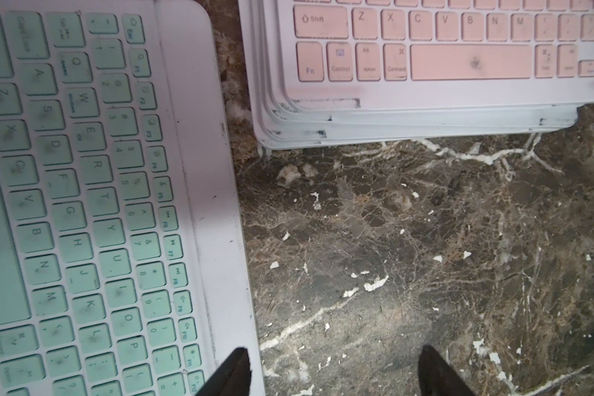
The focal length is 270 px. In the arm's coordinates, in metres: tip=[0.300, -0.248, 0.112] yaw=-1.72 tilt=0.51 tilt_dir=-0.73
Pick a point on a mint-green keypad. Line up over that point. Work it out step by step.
Mint-green keypad: at (35, 234)
Where the gripper would land: (292, 280)
Offset right in the image ~ -0.140 m
Offset up in the image ~ 0.038 m
Image right, in the arm's axes = (cos(yaw), sin(yaw)) = (cos(-1.72), sin(-1.72)) = (-0.149, -0.989)
Image up, in the arm's axes = (-sin(yaw), cos(yaw)) = (0.989, -0.149)
Move = offset right * image right + offset up * image up = -0.140 * (-0.149, -0.989) + 0.038 * (0.989, -0.149) = (0.058, 0.133) m
Target = tip + move = (0.300, -0.248) + (0.058, 0.133) = (0.358, -0.115) m
Distance to move = sqrt(0.058**2 + 0.133**2) = 0.145 m
Lined up before moving (within 0.02 m)? 0.145 >= 0.02, so no
